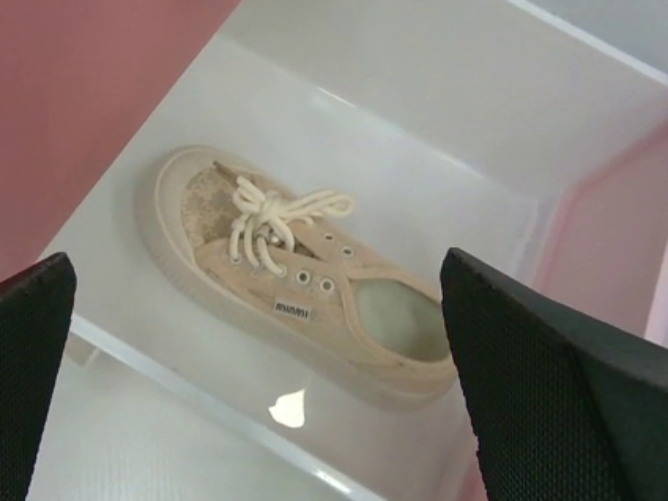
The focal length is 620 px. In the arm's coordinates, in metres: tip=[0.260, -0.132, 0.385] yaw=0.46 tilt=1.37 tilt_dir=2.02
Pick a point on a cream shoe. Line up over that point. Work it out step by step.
Cream shoe: at (256, 251)
Spot straight below the gripper: (233, 436)
Offset right in the picture ≈ 0.010 m
Offset up in the picture ≈ 0.095 m
Picture right, in the arm's axes = (cos(yaw), sin(yaw)) = (cos(0.46), sin(0.46)) = (0.896, 0.444)
Picture up, in the arm's axes = (-sin(yaw), cos(yaw)) = (-0.444, 0.896)
Move = offset right × picture right + offset up × picture up = 0.010 × (0.896, 0.444) + 0.095 × (-0.444, 0.896) = (-0.033, 0.090) m
Target = tip + move = (0.260, -0.132) + (-0.033, 0.090) = (0.227, -0.042) m
Length of the move = √((-0.033)² + 0.090²) = 0.096 m
Lined up to begin with (within 0.02 m)? 0.096 ≥ 0.02, so no
